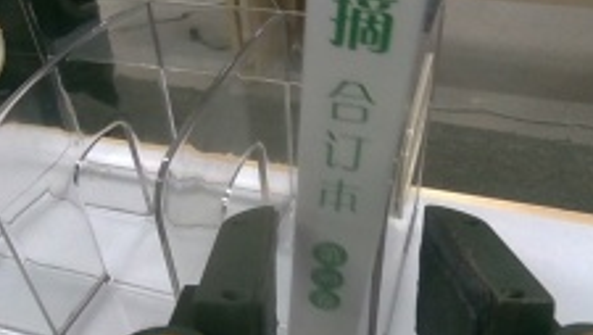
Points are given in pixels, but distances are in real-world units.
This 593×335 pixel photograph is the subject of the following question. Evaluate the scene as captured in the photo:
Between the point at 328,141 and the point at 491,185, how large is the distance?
1385mm

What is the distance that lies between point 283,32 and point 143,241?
0.149 meters

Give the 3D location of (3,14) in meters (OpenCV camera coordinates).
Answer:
(-0.160, -0.083, 0.321)

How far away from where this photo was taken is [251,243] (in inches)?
3.73

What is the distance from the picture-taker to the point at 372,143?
0.093 m

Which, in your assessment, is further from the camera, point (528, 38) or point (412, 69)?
point (528, 38)

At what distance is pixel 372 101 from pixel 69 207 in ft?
0.819

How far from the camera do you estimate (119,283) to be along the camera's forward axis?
31.4cm

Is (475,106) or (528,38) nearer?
(475,106)

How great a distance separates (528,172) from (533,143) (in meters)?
0.134

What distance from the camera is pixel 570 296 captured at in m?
0.297

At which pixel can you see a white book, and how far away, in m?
(359,56), 0.084 m

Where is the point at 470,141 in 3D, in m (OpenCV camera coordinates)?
(0.464, -0.068, 1.543)

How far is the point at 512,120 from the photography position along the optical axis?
1618mm

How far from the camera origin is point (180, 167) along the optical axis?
207 millimetres

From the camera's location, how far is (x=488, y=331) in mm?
74

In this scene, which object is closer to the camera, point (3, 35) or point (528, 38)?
point (3, 35)

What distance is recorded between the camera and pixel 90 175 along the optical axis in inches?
15.45
